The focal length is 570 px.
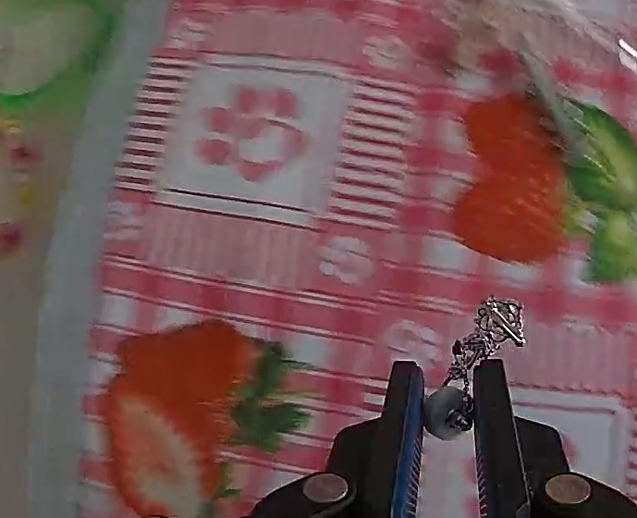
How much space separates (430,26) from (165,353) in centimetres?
17.9

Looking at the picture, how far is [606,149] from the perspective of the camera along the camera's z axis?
21.4 centimetres

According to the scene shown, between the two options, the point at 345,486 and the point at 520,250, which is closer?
the point at 345,486

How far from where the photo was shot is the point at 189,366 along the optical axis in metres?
0.214

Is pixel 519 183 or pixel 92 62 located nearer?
pixel 519 183

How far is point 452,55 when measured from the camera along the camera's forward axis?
233 mm

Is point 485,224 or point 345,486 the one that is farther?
point 485,224

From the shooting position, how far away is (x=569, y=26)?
0.759 ft

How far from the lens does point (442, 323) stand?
20.6cm

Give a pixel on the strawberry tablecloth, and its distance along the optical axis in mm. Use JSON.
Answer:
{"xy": [260, 145], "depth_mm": 232}

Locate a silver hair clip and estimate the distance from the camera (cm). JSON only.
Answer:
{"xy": [556, 99], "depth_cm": 21.5}

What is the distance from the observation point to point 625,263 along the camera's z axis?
0.661ft

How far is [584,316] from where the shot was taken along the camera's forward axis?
19.9 cm

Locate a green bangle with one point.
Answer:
[52,43]

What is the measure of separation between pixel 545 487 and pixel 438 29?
0.705 feet

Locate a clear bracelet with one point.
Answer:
(583, 16)

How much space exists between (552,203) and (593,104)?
0.174 ft

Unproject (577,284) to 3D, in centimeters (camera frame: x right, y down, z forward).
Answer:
(9.8, 1.1, 20.2)

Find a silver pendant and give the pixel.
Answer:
(491,330)

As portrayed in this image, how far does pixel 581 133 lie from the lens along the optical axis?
0.217 metres

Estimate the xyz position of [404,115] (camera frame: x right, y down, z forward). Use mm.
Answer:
(34, -59, 229)

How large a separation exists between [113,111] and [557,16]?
204mm
